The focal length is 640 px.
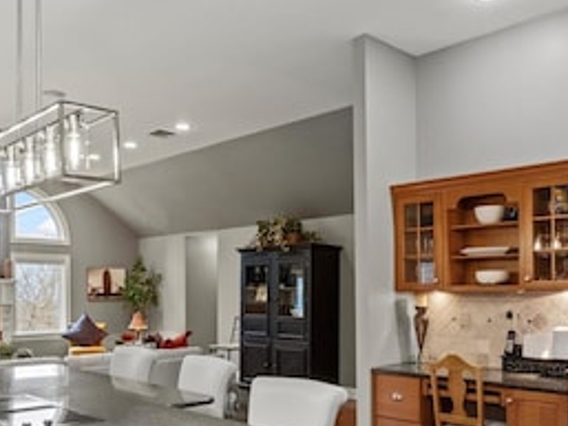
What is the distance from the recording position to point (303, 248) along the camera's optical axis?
24.4 ft

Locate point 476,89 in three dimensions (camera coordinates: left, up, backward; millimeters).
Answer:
(-1377, 863, -4813)

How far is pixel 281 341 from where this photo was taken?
7.51 m

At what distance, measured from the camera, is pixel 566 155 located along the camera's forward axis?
4.37 m

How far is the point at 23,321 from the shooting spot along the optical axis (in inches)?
381

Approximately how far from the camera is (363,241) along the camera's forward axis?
4.62 meters

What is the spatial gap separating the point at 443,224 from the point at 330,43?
1.55 m

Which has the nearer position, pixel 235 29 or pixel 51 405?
pixel 51 405

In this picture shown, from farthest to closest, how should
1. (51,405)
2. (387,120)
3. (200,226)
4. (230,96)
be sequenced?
(200,226) > (230,96) > (387,120) > (51,405)

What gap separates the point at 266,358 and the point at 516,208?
13.5 feet

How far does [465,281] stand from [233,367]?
7.47ft

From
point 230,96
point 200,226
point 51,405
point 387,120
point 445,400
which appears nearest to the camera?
point 51,405

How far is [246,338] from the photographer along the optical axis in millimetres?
7917

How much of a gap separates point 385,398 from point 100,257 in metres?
7.27

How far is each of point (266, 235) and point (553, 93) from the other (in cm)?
393

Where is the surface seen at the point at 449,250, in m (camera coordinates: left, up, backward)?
(-1.17, -0.29, -4.59)

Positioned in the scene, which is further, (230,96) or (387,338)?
(230,96)

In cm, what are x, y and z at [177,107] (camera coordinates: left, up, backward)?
(107, 102, -647)

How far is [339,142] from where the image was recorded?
6.88 meters

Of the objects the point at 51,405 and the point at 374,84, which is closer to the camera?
the point at 51,405

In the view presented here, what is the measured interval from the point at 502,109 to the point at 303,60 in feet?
5.09

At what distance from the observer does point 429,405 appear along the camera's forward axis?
420cm

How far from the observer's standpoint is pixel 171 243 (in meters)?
10.5
